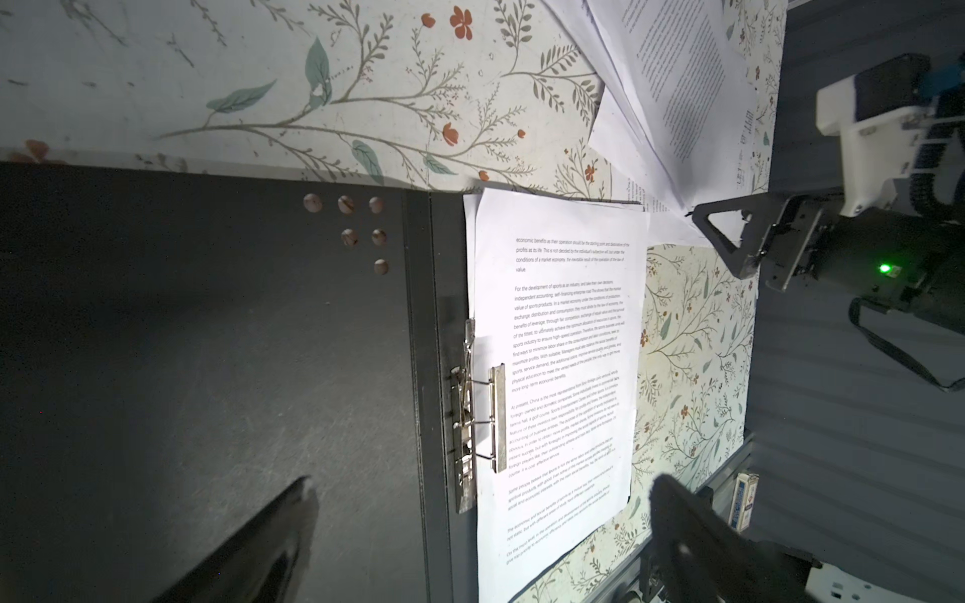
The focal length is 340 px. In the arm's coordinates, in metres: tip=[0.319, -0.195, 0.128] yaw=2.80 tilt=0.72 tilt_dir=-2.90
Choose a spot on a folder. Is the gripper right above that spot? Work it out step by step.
Folder: at (209, 339)
Where the gripper would land: (359, 388)
Error right in the image ≈ -0.061 m
Error up in the image ≈ 0.032 m
Image right, in the arm's axes = (cos(yaw), sin(yaw)) = (cos(2.80), sin(2.80)) = (-0.942, 0.335)
Image up, in the arm's axes = (-sin(yaw), cos(yaw)) = (-0.335, -0.942)
Move = error right · image right + error up · image up = -0.061 · (-0.942, 0.335) + 0.032 · (-0.335, -0.942) = (0.047, -0.051) m
Target = tip + move = (0.319, -0.195) + (0.047, -0.051) = (0.366, -0.246) m
Length of the move = √(0.047² + (-0.051)²) = 0.069 m
Lined up (within 0.02 m)? 0.069 ≥ 0.02, so no
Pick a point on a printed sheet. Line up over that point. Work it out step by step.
Printed sheet: at (564, 365)
Where the gripper would land: (359, 388)
Error right in the image ≈ 0.168 m
Error up in the image ≈ -0.015 m (as if seen from straight overhead; perspective puts the point's pixel above the landing spot)
Image right, in the arm's axes = (cos(yaw), sin(yaw)) = (cos(2.80), sin(2.80)) = (-0.942, 0.335)
Image up, in the arm's axes = (-sin(yaw), cos(yaw)) = (-0.335, -0.942)
Move = error right · image right + error up · image up = 0.168 · (-0.942, 0.335) + (-0.015) · (-0.335, -0.942) = (-0.153, 0.070) m
Target = tip + move = (0.319, -0.195) + (-0.153, 0.070) = (0.166, -0.125) m
Length of the move = √((-0.153)² + 0.070²) = 0.168 m
Lined up already (within 0.02 m)? 0.168 ≥ 0.02, so no
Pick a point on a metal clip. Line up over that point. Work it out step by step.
Metal clip: at (500, 418)
Where the gripper would land: (359, 388)
Error right in the image ≈ 0.083 m
Error up in the image ≈ -0.030 m
Image right, in the arm's axes = (cos(yaw), sin(yaw)) = (cos(2.80), sin(2.80)) = (-0.942, 0.335)
Image up, in the arm's axes = (-sin(yaw), cos(yaw)) = (-0.335, -0.942)
Move = error right · image right + error up · image up = 0.083 · (-0.942, 0.335) + (-0.030) · (-0.335, -0.942) = (-0.068, 0.056) m
Target = tip + move = (0.319, -0.195) + (-0.068, 0.056) = (0.251, -0.139) m
Length of the move = √((-0.068)² + 0.056²) = 0.088 m
Lined up already (within 0.02 m)? 0.088 ≥ 0.02, so no
